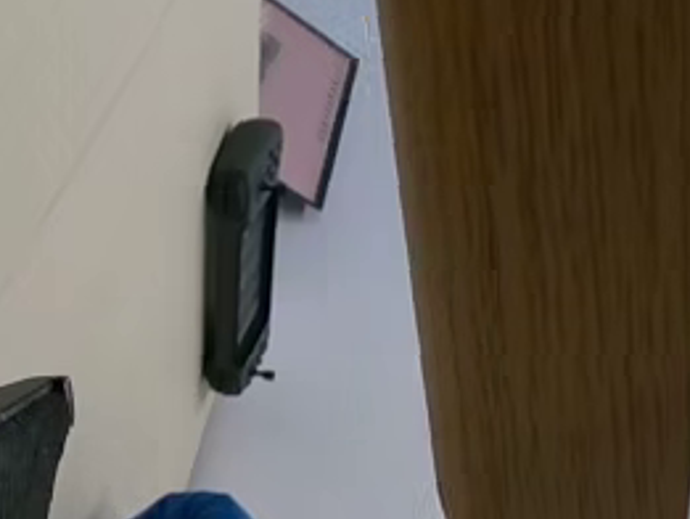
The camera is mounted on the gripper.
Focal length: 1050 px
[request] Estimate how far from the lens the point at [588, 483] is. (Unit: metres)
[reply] Maybe 0.127m.
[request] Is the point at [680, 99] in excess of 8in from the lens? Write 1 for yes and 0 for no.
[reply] 0
